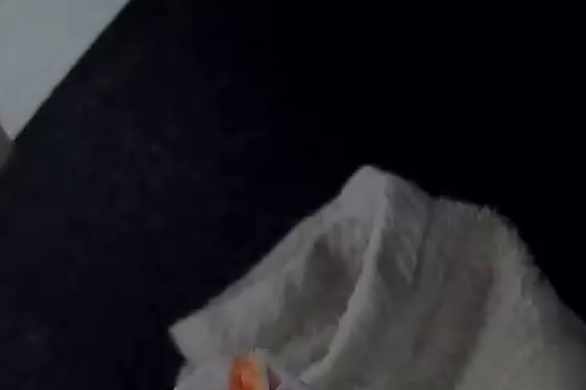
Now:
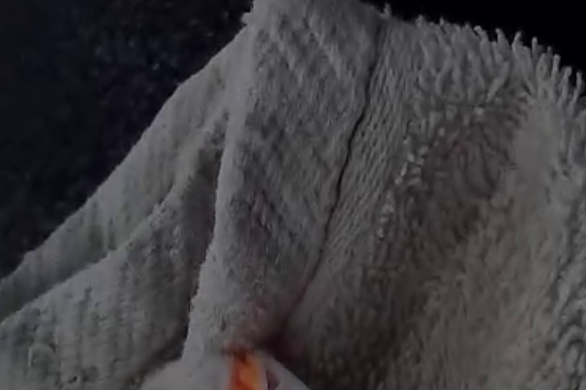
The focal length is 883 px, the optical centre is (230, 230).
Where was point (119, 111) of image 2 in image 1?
[202, 225]
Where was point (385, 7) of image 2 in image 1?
[384, 173]
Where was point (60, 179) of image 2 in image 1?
[160, 268]
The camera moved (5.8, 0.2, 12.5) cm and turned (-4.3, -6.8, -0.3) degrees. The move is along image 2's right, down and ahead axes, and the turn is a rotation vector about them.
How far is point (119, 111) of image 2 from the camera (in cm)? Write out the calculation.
Same point in image 1: (202, 225)
Lens distortion: small
Corrected for the turn = (202, 225) rotated by (4.3, 6.8, 0.3) degrees = (307, 159)
Shift in x = 307 − 119 = 188 px
Pixels from centre = 307 − 230 = 77 px
Depth = (focal length × move right − pixels from centre × move ahead) / shift = (883 × 5.8 − 77 × 12.5) / 188 = (5121.4 − 962.5) / 188 = 4158.9 / 188 = 22.1 cm
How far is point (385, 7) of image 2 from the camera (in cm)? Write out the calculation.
Same point in image 1: (384, 173)
Lens distortion: too large to triangulate
Depth by eye ≈ 16.4 cm
